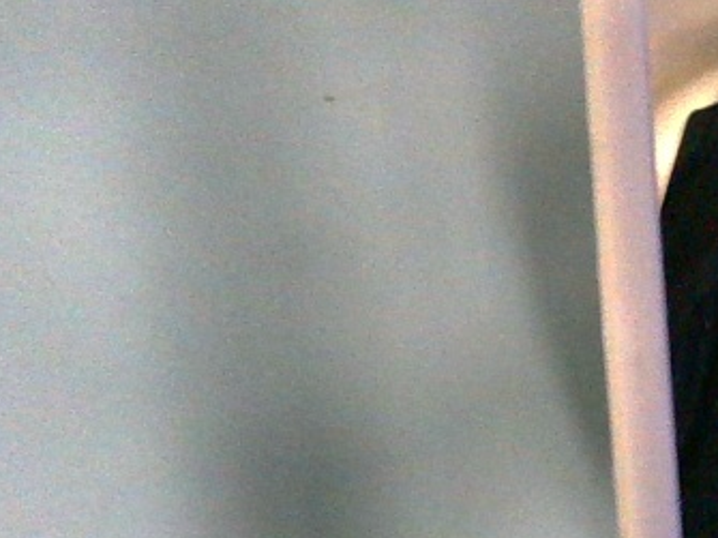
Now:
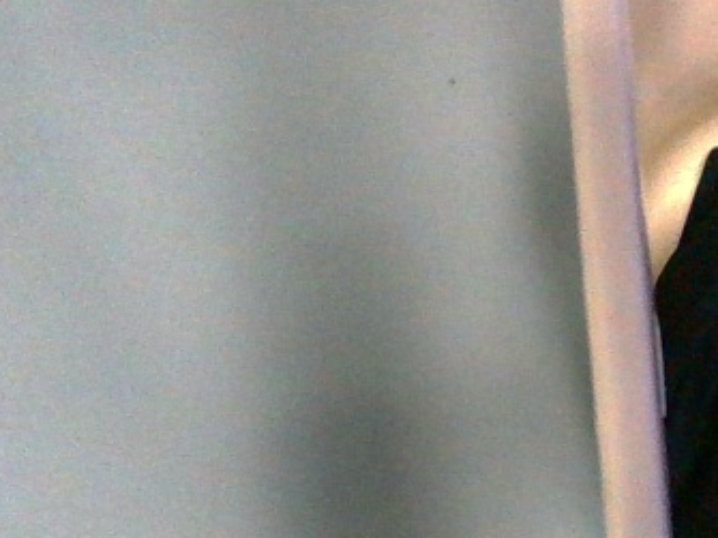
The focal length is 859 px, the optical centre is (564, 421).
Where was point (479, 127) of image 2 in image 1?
[430, 125]
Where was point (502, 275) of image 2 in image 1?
[456, 273]
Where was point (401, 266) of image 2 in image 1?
[355, 266]
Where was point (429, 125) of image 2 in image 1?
[381, 123]
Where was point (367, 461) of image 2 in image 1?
[323, 462]
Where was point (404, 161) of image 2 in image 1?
[356, 160]
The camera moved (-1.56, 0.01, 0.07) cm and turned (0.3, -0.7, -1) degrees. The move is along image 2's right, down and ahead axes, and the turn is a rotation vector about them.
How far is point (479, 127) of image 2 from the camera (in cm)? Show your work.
In image 1: (430, 125)
Lens distortion: small
Without the rotation = (430, 125) rotated by (-0.3, 0.7, 1) degrees = (446, 128)
Shift in x = 446 - 479 = -33 px
Pixels from centre = 446 - 564 = -118 px
Depth = (focal length * move right - pixels from centre * move ahead) / shift = (859 * (-1.56) - (-118) * 0.07) / (-33) = (-1340.04 - (-8.26)) / (-33) = -1331.78 / (-33) = 40.4 cm
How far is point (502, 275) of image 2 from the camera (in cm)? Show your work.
In image 1: (456, 273)
Lens distortion: small
Without the rotation = (456, 273) rotated by (-0.3, 0.7, 1) degrees = (469, 276)
Shift in x = 469 - 502 = -33 px
Pixels from centre = 469 - 564 = -95 px
Depth = (focal length * move right - pixels from centre * move ahead) / shift = (859 * (-1.56) - (-95) * 0.07) / (-33) = (-1340.04 - (-6.65)) / (-33) = -1333.39 / (-33) = 40.4 cm
